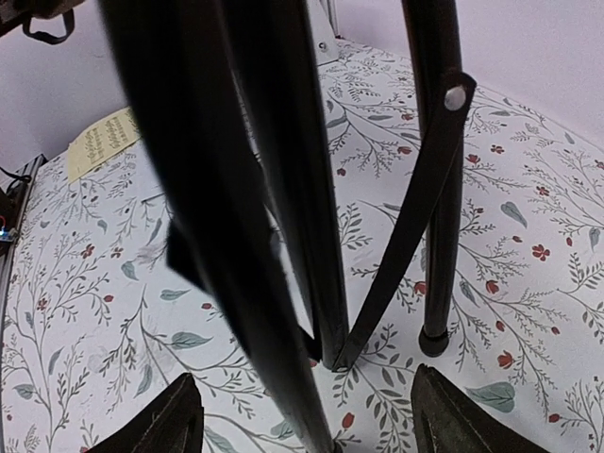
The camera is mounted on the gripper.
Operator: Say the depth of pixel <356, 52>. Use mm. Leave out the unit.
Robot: 564
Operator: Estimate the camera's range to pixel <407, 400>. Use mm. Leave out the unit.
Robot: 161
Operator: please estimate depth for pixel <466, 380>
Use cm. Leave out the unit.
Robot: 16.1
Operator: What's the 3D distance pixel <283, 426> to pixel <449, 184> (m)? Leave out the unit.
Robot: 0.157
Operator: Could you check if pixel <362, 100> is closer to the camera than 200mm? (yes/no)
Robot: no
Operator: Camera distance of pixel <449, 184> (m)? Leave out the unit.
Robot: 0.092
